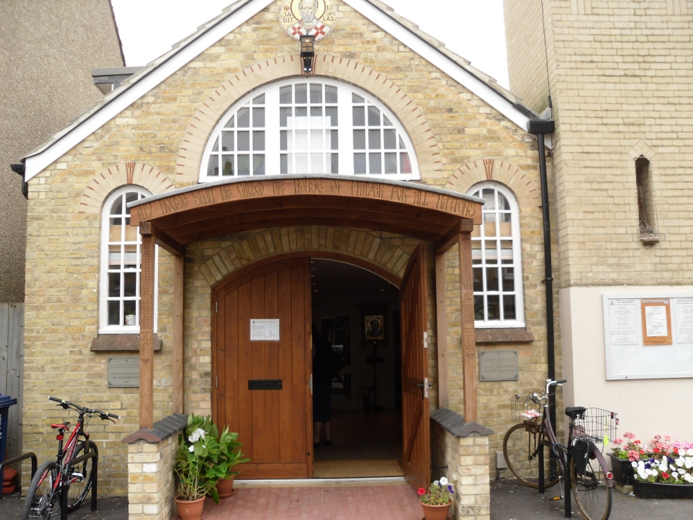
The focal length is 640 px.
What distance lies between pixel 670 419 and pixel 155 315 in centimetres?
646

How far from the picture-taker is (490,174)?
8.18m

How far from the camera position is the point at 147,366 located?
20.9 feet

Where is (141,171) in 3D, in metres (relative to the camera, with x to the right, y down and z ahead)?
(-2.60, -1.12, 8.07)

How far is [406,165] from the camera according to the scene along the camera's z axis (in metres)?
8.30

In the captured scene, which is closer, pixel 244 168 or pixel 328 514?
pixel 328 514

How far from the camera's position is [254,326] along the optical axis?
8070 millimetres

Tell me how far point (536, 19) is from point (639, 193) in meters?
2.80

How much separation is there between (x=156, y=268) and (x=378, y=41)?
13.4ft

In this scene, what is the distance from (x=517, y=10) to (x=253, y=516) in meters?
8.01

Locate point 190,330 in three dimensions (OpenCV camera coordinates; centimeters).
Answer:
(-190, 86, 781)

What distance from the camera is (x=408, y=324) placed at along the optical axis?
7.89m

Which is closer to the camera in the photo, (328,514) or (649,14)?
(328,514)

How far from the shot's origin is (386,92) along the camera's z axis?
27.1ft

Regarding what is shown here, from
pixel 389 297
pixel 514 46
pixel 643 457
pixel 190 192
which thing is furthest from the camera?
pixel 389 297

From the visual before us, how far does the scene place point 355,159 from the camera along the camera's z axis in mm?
8312

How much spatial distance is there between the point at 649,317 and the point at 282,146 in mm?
5082

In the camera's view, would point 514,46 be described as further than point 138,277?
Yes

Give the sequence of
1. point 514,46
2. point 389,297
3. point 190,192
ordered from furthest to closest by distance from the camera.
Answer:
point 389,297 > point 514,46 > point 190,192

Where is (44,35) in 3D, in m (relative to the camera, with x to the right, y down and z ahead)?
(-5.50, -4.09, 11.60)

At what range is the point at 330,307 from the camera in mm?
15320

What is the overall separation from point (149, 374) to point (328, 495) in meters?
2.54

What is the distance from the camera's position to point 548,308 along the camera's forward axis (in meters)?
7.98
